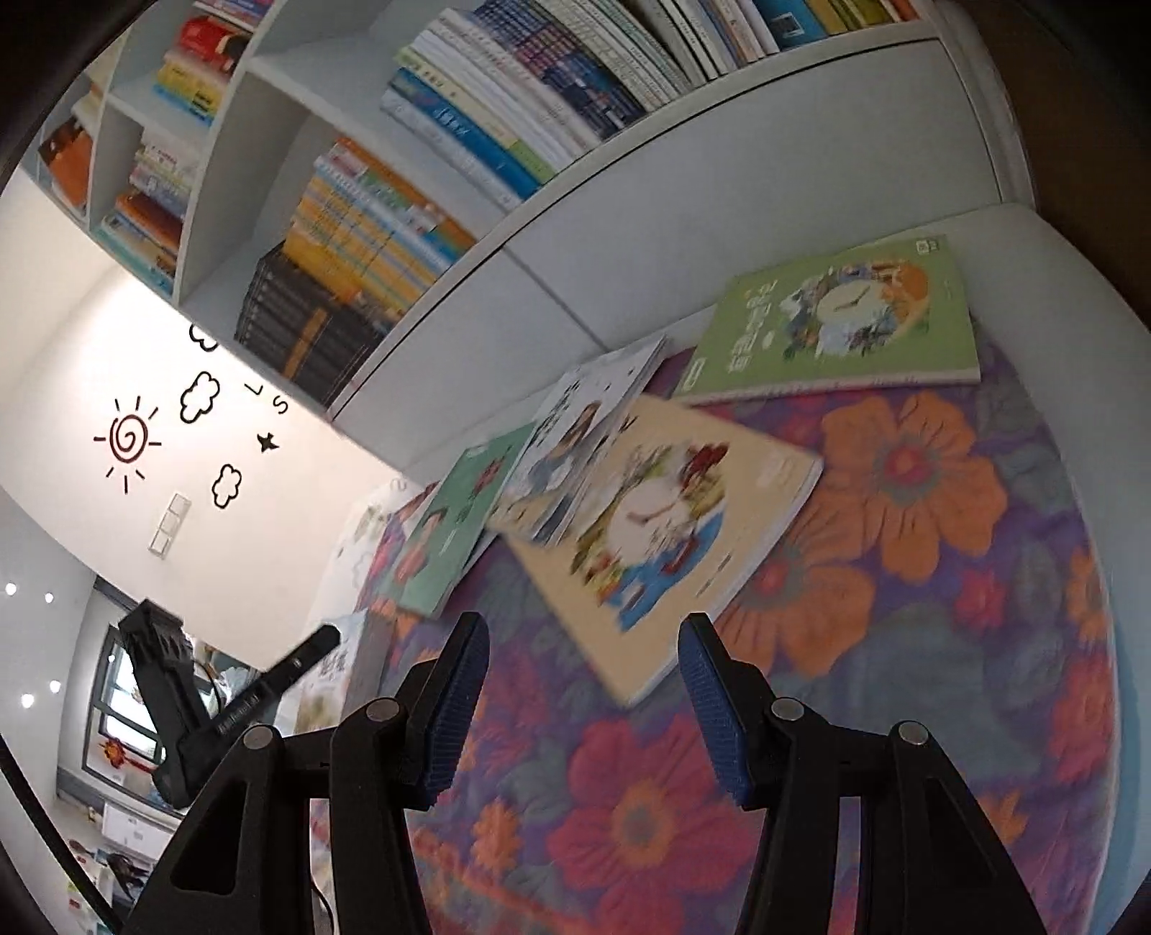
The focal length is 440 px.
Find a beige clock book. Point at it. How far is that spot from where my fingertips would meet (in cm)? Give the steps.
Where the fingertips would meet: at (583, 630), depth ~ 12.9 cm
Beige clock book: at (689, 501), depth ~ 26.1 cm
Forward = object depth - fingertip depth = 26.1 - 12.9 = 13.2 cm
Right of the fingertips ~ 6.5 cm
Down from the fingertips ~ -4.1 cm
Total distance = sqrt(forward**2 + right**2 + down**2) = sqrt(13.2**2 + 6.5**2 + (-4.1)**2) = 15.3 cm
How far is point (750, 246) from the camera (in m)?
0.34
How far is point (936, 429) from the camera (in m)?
0.17
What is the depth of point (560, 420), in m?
0.43
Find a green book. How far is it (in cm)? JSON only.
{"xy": [429, 566], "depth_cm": 42.1}
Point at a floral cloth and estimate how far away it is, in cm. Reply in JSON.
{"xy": [933, 589], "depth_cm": 14.4}
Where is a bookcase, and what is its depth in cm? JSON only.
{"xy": [661, 186], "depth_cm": 30.8}
